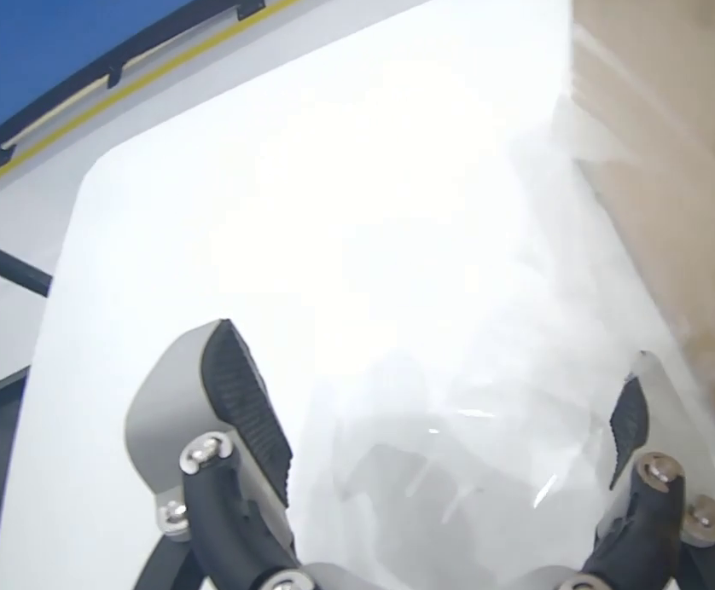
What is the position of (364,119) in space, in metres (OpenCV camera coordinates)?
(0.005, -0.103, 0.250)

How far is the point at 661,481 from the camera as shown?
6.2 cm

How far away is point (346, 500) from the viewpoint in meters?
0.151

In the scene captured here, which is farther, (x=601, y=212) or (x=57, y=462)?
(x=57, y=462)

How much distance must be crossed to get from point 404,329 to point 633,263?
9.6cm

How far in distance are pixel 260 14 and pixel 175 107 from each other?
1.839 feet

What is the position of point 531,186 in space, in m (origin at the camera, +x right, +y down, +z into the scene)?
(0.079, -0.050, 0.180)

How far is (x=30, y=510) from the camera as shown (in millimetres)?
220

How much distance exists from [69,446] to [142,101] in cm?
209.6

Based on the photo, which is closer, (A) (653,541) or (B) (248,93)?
(A) (653,541)

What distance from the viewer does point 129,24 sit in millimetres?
1950

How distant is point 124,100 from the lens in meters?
2.031

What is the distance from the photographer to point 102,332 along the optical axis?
0.260 metres

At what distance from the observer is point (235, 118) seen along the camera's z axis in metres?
0.308

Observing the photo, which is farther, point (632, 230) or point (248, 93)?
point (248, 93)

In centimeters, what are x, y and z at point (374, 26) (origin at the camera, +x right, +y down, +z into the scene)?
(1.1, -18.4, 29.3)

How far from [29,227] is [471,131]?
2.124m

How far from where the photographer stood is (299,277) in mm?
214

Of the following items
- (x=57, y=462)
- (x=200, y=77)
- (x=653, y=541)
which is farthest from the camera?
(x=200, y=77)

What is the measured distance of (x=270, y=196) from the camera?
0.253 m

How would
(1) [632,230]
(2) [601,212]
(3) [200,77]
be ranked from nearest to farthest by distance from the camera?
(1) [632,230], (2) [601,212], (3) [200,77]

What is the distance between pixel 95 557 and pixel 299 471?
10.8cm

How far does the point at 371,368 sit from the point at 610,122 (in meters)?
0.126
